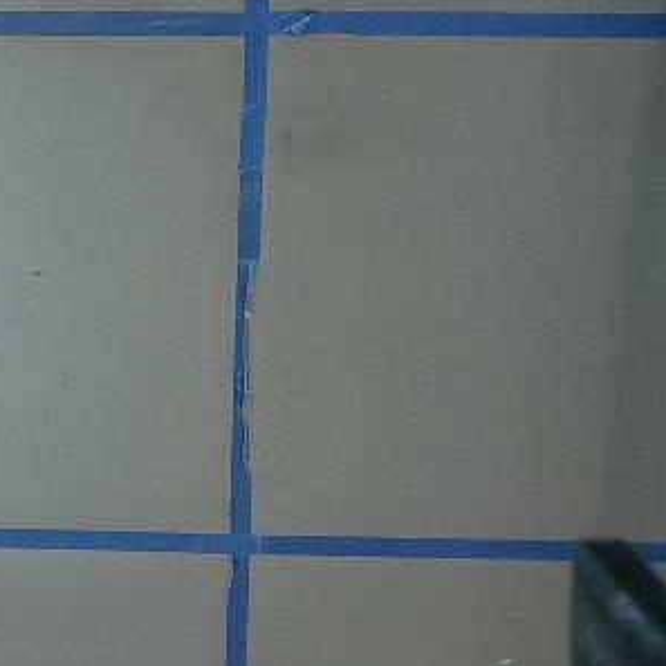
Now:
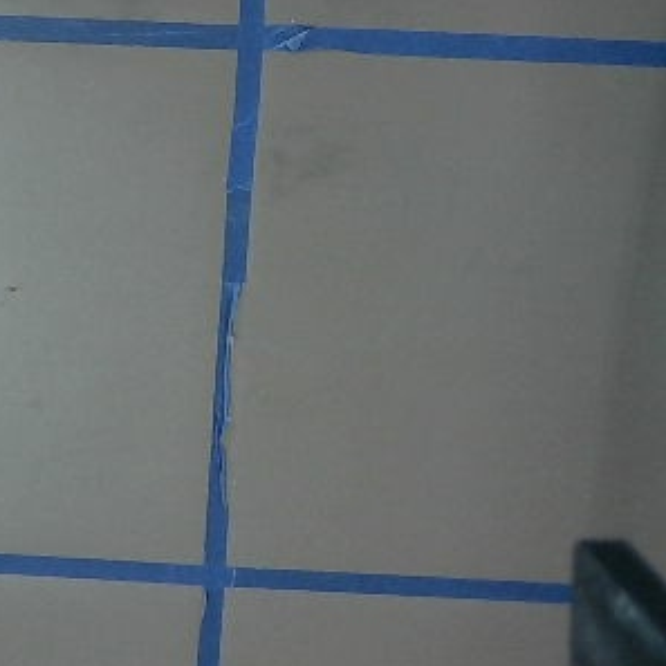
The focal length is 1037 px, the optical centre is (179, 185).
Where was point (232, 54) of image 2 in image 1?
[239, 41]
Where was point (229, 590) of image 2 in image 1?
[255, 558]
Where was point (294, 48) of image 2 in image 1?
[299, 32]
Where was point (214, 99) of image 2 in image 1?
[224, 84]
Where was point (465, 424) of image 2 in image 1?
[476, 390]
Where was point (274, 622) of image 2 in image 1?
[299, 587]
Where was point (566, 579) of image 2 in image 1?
[580, 537]
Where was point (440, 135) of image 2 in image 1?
[442, 111]
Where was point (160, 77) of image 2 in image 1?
[171, 65]
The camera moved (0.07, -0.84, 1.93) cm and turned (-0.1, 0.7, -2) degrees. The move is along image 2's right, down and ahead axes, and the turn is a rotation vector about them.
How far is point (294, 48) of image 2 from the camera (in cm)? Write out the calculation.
In image 1: (299, 32)
Lens distortion: small
Without the rotation = (299, 32) rotated by (0.1, -0.7, 2) degrees = (291, 34)
Disparity in y = 34 - 48 = -14 px
Pixels from centre = 34 - 185 = -151 px
Depth = (focal length · move down - pixels from centre · move ahead) / disparity = (1037 · (-0.84) - (-151) · 1.93) / (-14) = (-871.08 - (-291.43)) / (-14) = -579.65 / (-14) = 41.4 cm
